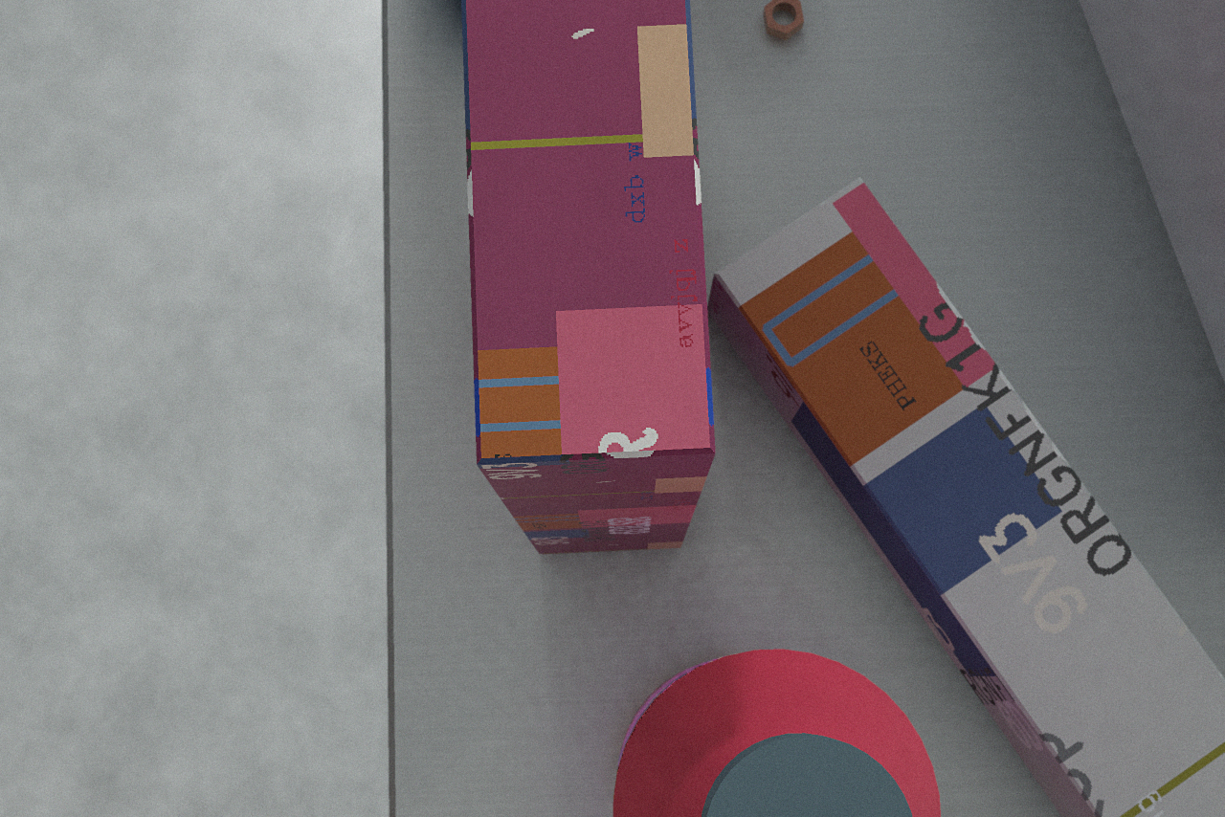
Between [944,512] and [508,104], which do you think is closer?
[508,104]

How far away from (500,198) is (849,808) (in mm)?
103

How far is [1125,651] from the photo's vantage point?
0.376m

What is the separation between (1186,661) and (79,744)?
0.936 m

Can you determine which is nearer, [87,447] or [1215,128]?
[1215,128]

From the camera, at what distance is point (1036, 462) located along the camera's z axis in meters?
0.384

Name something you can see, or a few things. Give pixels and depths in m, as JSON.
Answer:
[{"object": "nut", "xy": [783, 29], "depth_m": 0.438}]

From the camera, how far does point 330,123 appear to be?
4.010 ft

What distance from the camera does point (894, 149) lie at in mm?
437

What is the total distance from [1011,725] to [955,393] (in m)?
0.081

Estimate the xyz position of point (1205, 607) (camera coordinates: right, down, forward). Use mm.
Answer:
(148, 49, 417)

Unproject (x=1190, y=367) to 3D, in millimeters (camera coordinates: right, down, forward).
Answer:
(147, -10, 427)

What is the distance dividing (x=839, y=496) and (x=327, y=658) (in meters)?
0.797

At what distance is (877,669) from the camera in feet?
1.363

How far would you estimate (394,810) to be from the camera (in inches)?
16.20

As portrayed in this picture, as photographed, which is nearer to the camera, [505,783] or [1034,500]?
[1034,500]

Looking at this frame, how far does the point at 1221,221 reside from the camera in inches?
15.71

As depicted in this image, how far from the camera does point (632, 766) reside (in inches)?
11.26
